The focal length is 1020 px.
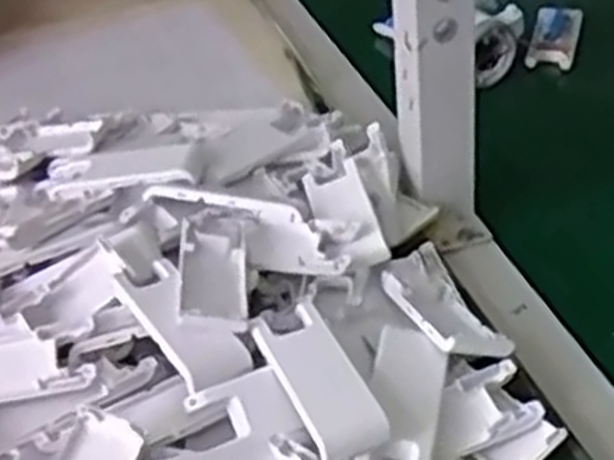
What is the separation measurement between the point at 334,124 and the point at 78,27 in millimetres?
380

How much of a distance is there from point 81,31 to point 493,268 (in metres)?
0.554

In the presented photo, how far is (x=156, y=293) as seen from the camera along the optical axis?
575 mm

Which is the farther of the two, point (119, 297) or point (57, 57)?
point (57, 57)

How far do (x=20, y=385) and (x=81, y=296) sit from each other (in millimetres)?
71

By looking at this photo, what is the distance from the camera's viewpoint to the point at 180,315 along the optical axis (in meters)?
0.541

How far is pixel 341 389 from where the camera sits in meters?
0.520

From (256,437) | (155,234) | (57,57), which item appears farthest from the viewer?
(57,57)

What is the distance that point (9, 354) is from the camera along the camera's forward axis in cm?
56.3

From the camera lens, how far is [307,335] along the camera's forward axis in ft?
1.793

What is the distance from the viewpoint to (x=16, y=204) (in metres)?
0.701

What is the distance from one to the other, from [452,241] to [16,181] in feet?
1.038

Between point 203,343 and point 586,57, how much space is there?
0.505 m

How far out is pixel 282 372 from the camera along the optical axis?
1.792ft

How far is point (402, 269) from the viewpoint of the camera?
627mm

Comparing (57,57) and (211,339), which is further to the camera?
(57,57)

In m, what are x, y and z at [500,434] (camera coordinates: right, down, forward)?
(0.100, 0.105, 0.524)

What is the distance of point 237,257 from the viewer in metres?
0.599

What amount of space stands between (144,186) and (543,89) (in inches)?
15.57

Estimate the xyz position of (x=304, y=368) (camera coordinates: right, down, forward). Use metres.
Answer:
(-0.001, 0.074, 0.540)

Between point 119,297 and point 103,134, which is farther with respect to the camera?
point 103,134

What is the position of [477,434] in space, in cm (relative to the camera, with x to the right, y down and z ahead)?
(8.8, 10.6, 52.6)

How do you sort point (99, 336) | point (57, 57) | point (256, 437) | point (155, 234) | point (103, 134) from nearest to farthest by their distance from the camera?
point (256, 437)
point (99, 336)
point (155, 234)
point (103, 134)
point (57, 57)
